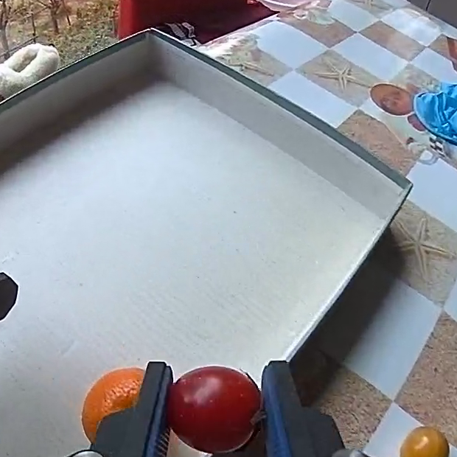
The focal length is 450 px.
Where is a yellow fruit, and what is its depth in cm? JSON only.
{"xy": [424, 449], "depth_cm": 16.6}
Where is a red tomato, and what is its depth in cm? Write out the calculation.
Position in the image: (215, 403)
Edges: (168, 398), (256, 420)
Size in the image = sqrt((256 - 168)^2 + (420 - 398)^2) = 91 px
True size ≈ 2.2 cm
Depth = focal length * true size / size in the image = 450 * 2.2 / 91 = 10.9 cm
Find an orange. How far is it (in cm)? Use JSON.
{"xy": [116, 390], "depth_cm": 15.7}
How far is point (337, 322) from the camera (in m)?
0.221
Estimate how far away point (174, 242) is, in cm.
23.2
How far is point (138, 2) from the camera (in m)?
0.746
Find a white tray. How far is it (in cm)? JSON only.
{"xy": [166, 210], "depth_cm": 24.4}
